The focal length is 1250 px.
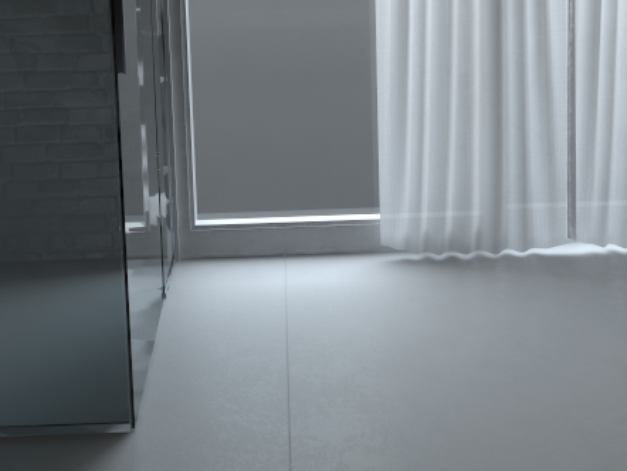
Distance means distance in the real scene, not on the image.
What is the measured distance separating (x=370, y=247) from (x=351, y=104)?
0.47 m

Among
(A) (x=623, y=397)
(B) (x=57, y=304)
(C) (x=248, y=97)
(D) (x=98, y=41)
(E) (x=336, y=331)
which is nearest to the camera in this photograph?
(D) (x=98, y=41)

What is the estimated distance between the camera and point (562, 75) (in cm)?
393

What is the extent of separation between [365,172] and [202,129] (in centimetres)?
55

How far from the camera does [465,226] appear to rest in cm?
404

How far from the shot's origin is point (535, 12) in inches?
151

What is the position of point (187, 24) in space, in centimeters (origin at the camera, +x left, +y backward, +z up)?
(40, -396, 67)

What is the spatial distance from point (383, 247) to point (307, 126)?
0.47 meters

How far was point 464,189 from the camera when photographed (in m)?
4.01

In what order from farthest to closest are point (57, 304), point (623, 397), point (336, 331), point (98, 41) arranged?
point (336, 331)
point (623, 397)
point (57, 304)
point (98, 41)

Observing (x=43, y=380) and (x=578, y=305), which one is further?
(x=578, y=305)

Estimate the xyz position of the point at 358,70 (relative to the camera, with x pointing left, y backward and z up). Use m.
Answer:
(-0.14, -4.02, 0.53)

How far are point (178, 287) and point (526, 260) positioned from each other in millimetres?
1102

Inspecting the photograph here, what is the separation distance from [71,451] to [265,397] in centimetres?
49

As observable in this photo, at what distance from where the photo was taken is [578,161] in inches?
158

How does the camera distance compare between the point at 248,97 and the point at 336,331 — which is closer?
the point at 336,331

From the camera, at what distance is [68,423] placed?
2.99 meters

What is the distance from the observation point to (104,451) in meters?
2.90

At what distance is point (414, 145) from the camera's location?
3981 millimetres

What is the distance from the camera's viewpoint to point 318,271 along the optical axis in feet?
13.1

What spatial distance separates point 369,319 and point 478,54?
0.94 metres

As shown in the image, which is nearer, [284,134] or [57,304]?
[57,304]

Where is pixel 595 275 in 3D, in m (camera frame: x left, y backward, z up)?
(-0.86, -3.89, -0.12)
